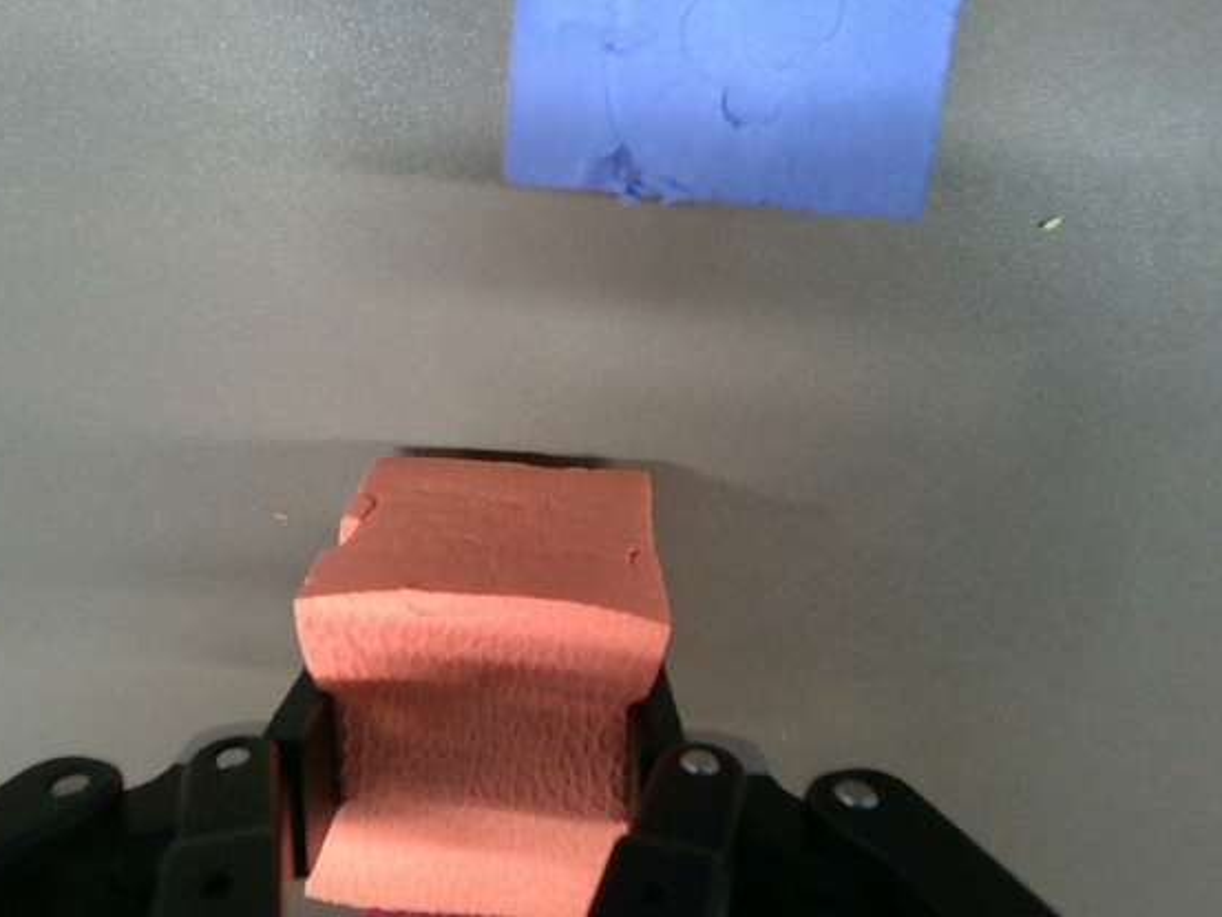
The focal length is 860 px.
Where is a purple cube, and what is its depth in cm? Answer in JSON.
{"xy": [745, 25], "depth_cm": 11.8}
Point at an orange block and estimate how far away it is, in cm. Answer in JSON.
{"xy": [491, 575], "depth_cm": 14.0}
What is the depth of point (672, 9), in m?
0.118
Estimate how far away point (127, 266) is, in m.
0.189
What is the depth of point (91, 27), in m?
0.175
